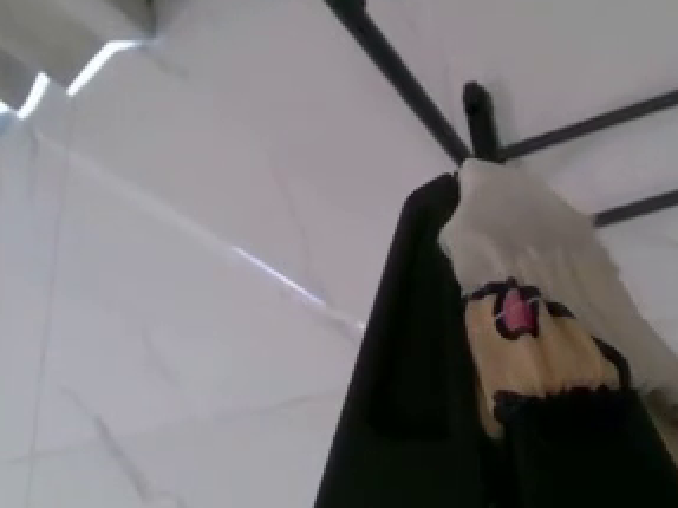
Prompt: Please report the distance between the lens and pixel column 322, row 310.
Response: approximately 1150mm

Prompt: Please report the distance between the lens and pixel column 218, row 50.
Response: approximately 1450mm

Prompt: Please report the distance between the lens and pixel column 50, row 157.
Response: approximately 1559mm

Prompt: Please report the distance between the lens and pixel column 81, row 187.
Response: approximately 1487mm

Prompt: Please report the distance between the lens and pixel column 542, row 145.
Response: approximately 1069mm

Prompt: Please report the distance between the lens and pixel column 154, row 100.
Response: approximately 1480mm

